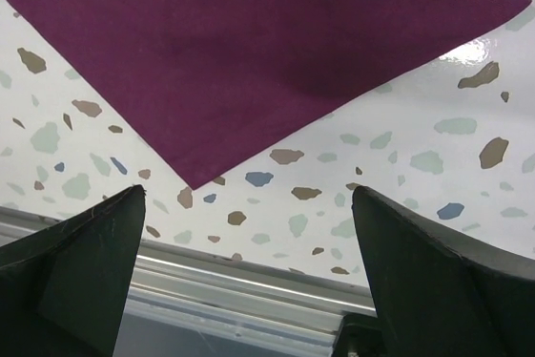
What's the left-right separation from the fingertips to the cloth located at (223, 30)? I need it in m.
left 0.014
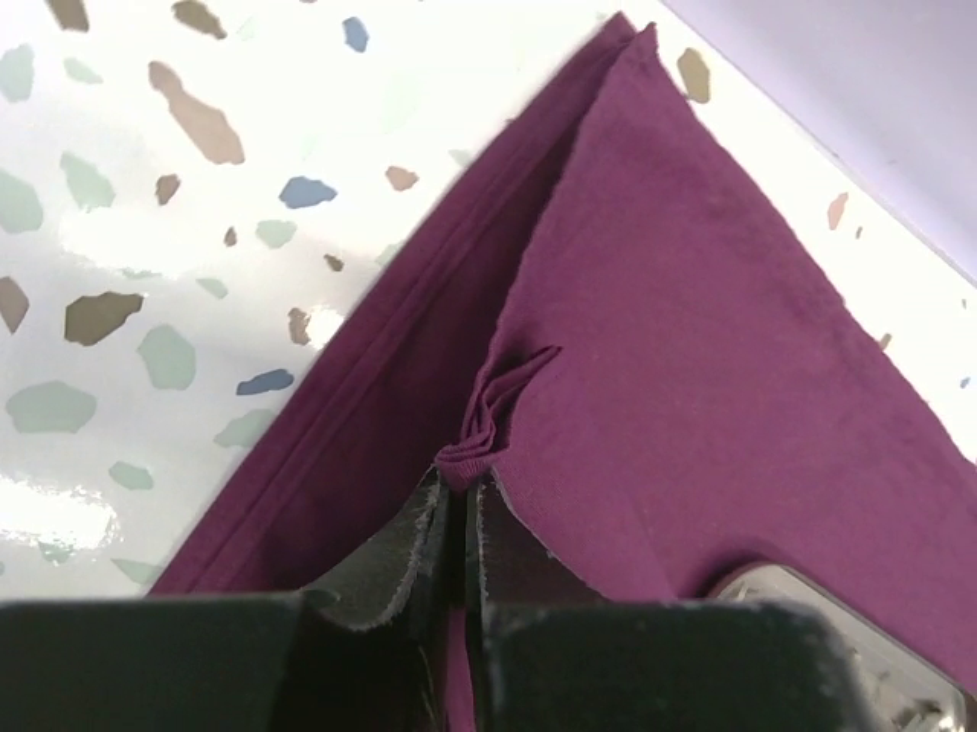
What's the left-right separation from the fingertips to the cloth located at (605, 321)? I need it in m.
right 0.047
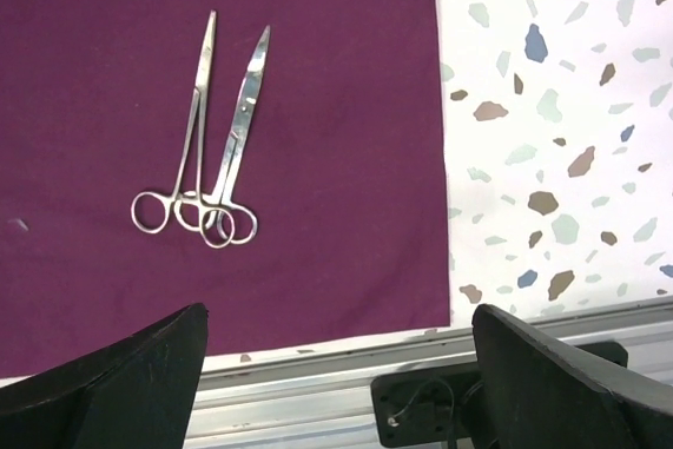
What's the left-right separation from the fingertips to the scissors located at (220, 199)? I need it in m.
left 0.079
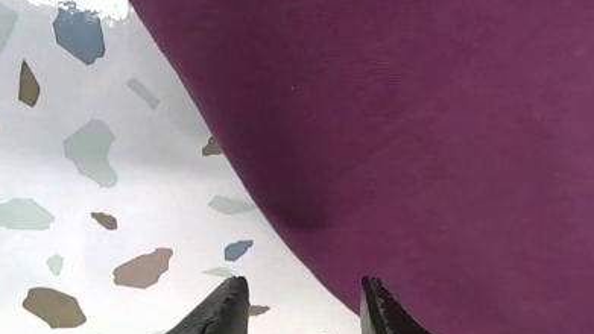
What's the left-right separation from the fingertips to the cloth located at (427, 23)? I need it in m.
right 0.034
